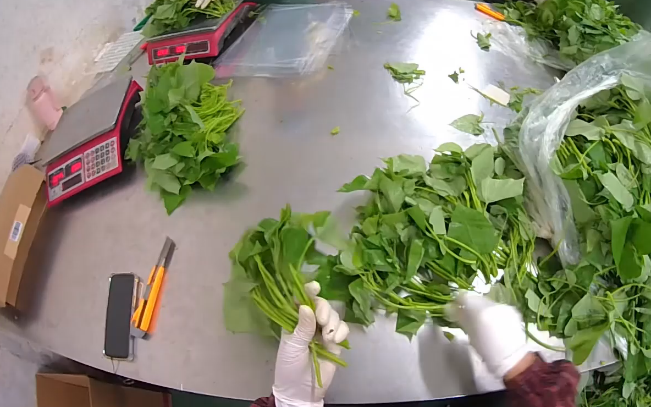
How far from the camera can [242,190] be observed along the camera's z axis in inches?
27.61

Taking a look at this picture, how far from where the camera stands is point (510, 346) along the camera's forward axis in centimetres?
32.0

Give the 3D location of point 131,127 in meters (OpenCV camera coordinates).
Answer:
(-0.578, -0.214, 0.846)

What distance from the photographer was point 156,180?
2.206 ft

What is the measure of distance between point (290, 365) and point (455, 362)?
266mm

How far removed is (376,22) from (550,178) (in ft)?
2.518

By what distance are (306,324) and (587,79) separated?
24.62 inches

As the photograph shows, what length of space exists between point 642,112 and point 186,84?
33.75 inches

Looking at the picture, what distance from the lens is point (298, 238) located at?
373 mm

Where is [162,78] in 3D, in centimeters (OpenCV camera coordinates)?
(-35.9, -25.5, 62.1)

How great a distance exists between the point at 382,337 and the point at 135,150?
0.714 meters

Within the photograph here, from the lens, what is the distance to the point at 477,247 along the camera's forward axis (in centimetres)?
48.6

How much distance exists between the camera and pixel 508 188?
491 millimetres

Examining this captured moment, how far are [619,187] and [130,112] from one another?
1152mm

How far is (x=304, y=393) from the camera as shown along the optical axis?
32.8cm

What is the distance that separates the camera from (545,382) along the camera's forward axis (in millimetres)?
269

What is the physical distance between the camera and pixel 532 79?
0.793 metres

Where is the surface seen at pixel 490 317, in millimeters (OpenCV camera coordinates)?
(183, 131, 335)
